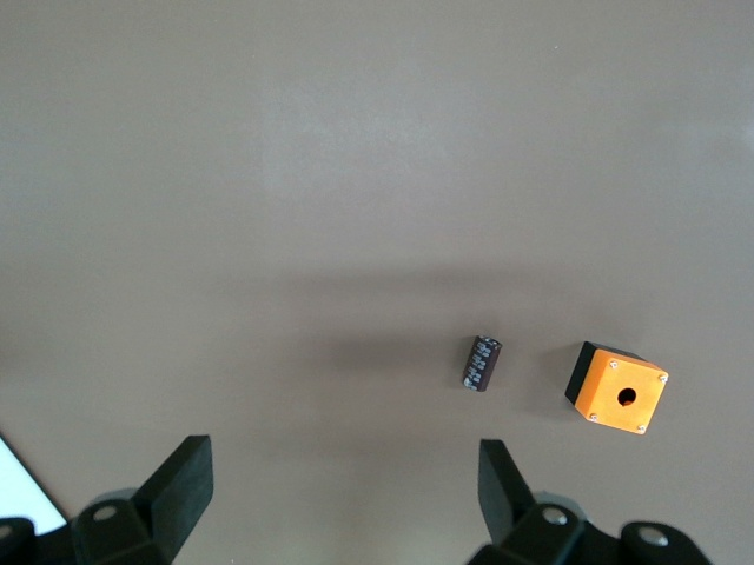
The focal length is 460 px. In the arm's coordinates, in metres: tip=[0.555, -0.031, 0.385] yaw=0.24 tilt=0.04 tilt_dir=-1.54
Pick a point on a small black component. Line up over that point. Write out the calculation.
Small black component: pixel (485, 350)
Spot straight below the gripper: (370, 284)
Error right in the image ≈ 0.135 m
Error up in the image ≈ -0.077 m
Image right, in the arm's axes = (cos(yaw), sin(yaw)) = (cos(0.24), sin(0.24)) = (0.971, 0.238)
Image up, in the arm's axes = (-sin(yaw), cos(yaw)) = (-0.238, 0.971)
Move = error right · image right + error up · image up = 0.135 · (0.971, 0.238) + (-0.077) · (-0.238, 0.971) = (0.149, -0.043) m
Goal = tip + move = (0.555, -0.031) + (0.149, -0.043) = (0.704, -0.074) m
Length of the move = √(0.149² + (-0.043)²) = 0.155 m
Lined up already (within 0.02 m)? 0.155 ≥ 0.02, so no
